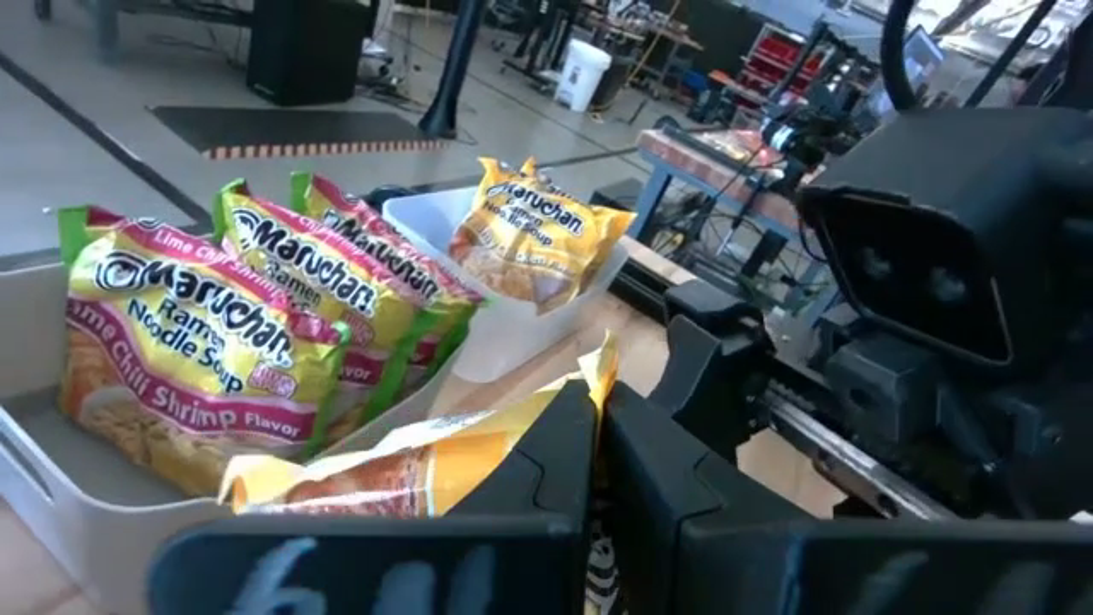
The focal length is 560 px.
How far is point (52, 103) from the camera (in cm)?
215.4
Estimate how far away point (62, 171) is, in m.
1.820
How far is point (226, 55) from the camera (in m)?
3.273
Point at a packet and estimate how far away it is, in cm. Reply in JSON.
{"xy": [202, 368], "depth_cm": 22.8}
